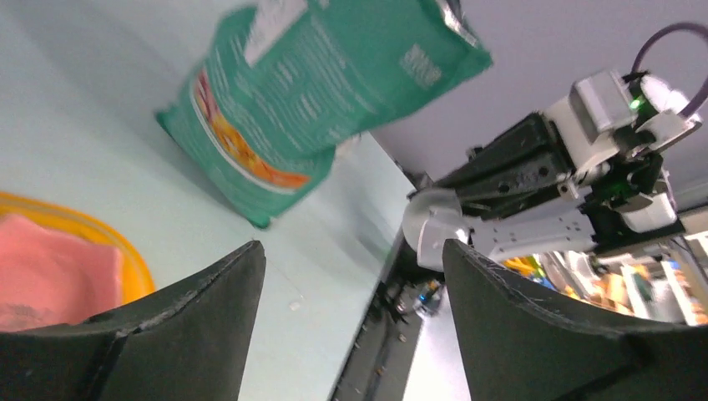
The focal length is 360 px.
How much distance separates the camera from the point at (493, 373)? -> The depth is 9.4 centimeters.
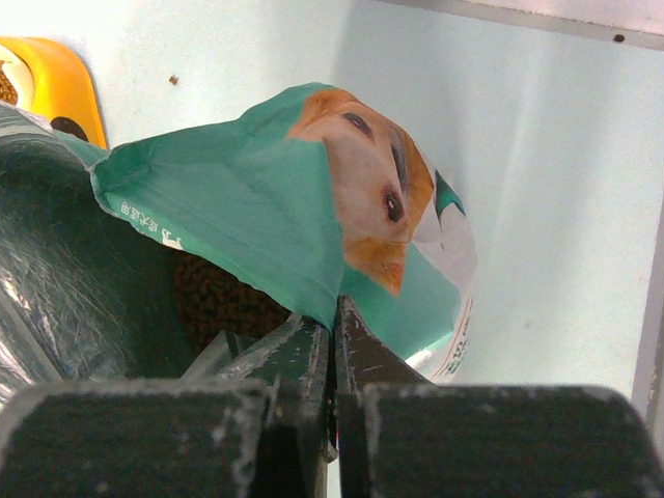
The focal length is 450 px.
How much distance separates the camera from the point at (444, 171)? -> The depth is 47.7 centimeters.
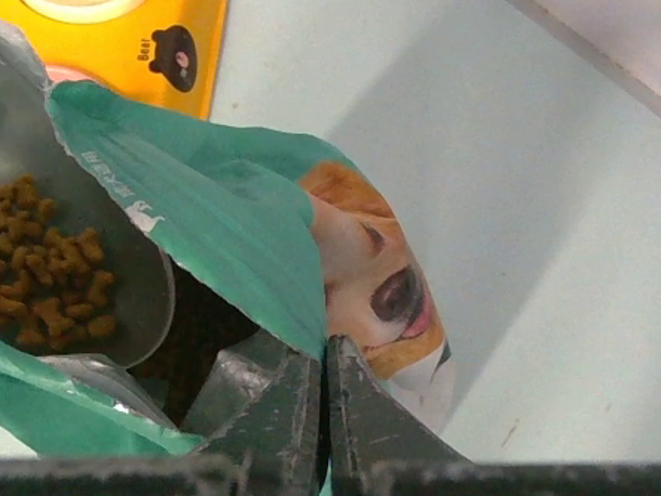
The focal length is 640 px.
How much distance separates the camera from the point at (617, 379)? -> The depth is 50.4 centimeters.
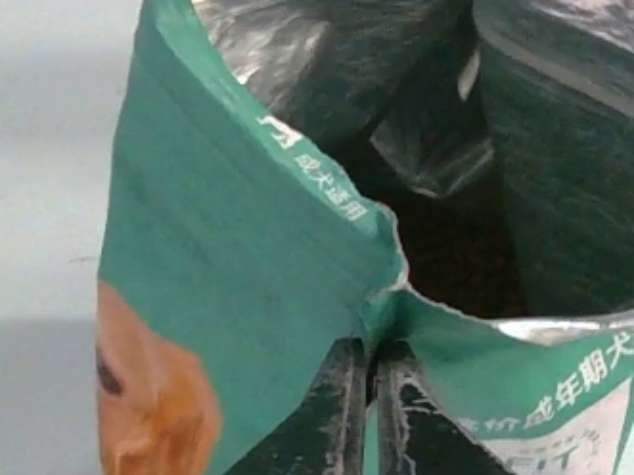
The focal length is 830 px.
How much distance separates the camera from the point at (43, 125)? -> The depth is 60.7 centimeters.
